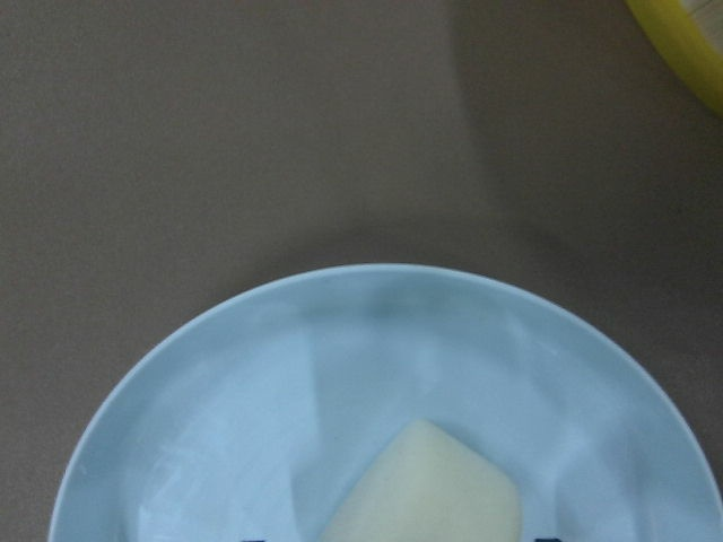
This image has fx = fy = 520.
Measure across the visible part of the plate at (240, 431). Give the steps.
True span ≈ 15.0 cm
Opposite edges: (105, 403), (670, 403)
Span in pixels = 670 − 105 = 565 px
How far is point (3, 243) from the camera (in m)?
0.157
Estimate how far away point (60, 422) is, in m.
0.162
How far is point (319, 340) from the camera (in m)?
0.151
